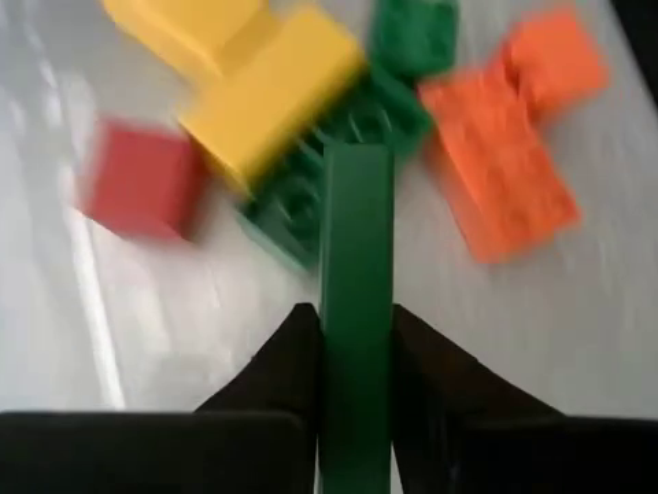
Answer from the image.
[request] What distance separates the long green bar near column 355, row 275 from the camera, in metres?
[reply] Estimated at 0.087 m.
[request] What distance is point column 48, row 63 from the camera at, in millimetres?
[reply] It's about 167 mm away.
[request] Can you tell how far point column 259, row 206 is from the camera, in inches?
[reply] 5.7 in from the camera.
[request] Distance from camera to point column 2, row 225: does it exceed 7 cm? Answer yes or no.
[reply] Yes.
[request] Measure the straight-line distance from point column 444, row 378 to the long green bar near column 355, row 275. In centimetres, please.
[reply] Around 2.6 cm.
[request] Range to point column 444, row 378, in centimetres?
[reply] Depth: 7.0 cm.
